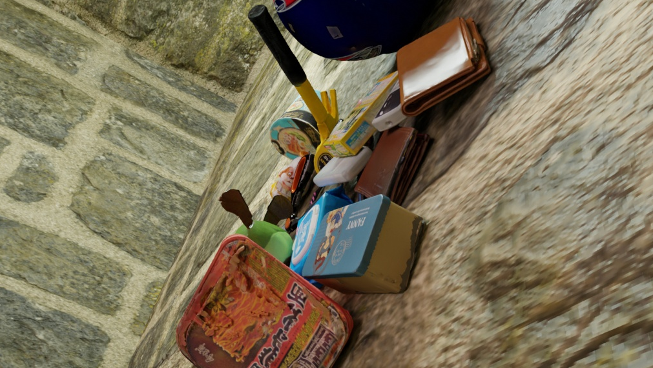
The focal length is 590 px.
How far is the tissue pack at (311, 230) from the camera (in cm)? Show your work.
Edge pixels: (343, 189), (289, 266)
True size across the view ≈ 12.7 cm
Size in pixels = √((343 - 289)² + (266 - 189)²) = 94 px
Depth = focal length × true size / size in pixels = 590 × 12.7 / 94 = 79.7 cm
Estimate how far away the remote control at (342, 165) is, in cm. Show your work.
Edge pixels: (313, 178), (369, 158)
True size across the view ≈ 8.5 cm
Size in pixels = √((369 - 313)² + (178 - 158)²) = 59 px
Depth = focal length × true size / size in pixels = 590 × 8.5 / 59 = 85.0 cm
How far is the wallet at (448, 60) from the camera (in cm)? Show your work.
Edge pixels: (399, 94), (485, 44)
True size across the view ≈ 11.5 cm
Size in pixels = √((485 - 399)² + (94 - 44)²) = 99 px
Depth = focal length × true size / size in pixels = 590 × 11.5 / 99 = 68.5 cm
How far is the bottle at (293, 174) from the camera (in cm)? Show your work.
Edge pixels: (311, 155), (271, 198)
True size across the view ≈ 10.7 cm
Size in pixels = √((311 - 271)² + (198 - 155)²) = 59 px
Depth = focal length × true size / size in pixels = 590 × 10.7 / 59 = 107.0 cm
